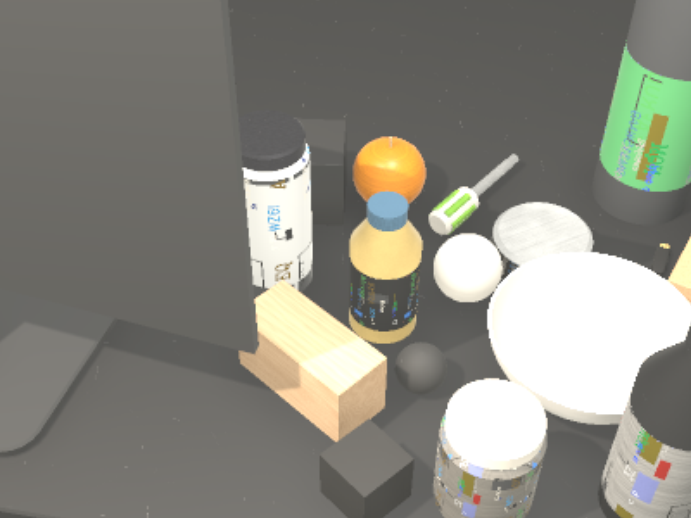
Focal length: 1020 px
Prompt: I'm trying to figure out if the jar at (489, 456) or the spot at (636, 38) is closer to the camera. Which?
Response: the jar at (489, 456)

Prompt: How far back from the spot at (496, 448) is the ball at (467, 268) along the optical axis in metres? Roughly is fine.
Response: about 0.18 m

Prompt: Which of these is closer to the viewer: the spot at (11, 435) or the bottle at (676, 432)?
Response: the bottle at (676, 432)

